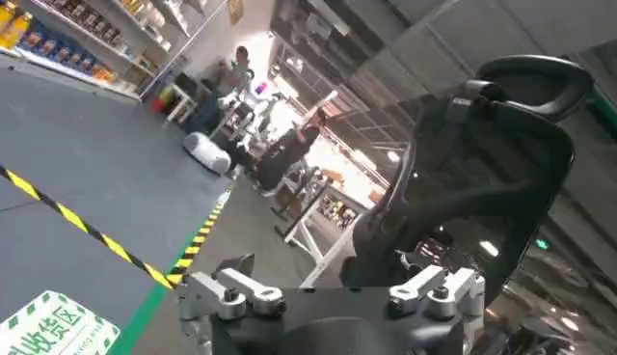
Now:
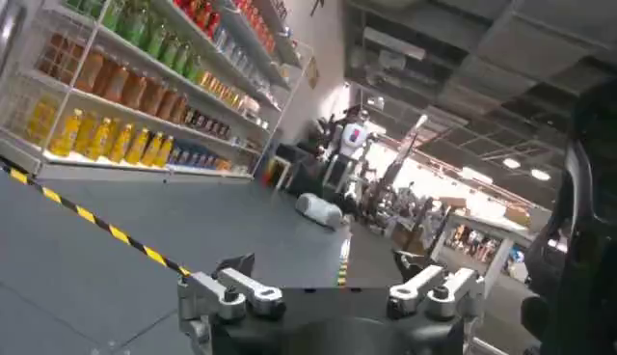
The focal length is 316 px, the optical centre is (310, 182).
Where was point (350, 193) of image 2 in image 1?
[243, 144]
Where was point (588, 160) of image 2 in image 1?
[415, 157]
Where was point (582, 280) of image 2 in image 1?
[380, 246]
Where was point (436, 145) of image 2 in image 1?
[338, 122]
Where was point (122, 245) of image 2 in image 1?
out of view
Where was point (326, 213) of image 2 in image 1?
[214, 157]
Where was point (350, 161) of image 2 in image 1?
[250, 112]
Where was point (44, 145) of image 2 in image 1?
out of view
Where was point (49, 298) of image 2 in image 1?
out of view
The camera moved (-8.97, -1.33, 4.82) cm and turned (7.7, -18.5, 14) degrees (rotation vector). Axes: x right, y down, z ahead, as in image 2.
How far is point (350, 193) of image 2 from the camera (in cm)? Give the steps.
Match in image 1: (243, 144)
Lens distortion: small
Corrected for the turn = (243, 144) rotated by (-7.7, 18.5, -14) degrees = (344, 191)
Disparity in x = 344 − 350 = -6 px, too small to triangulate
Depth by eye ≈ 484.6 cm
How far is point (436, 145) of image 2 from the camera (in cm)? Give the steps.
Match in image 1: (338, 122)
Lens distortion: small
Corrected for the turn = (338, 122) rotated by (-7.7, 18.5, -14) degrees = (434, 144)
Disparity in x = 434 − 436 = -2 px, too small to triangulate
Depth by eye ≈ 707.7 cm
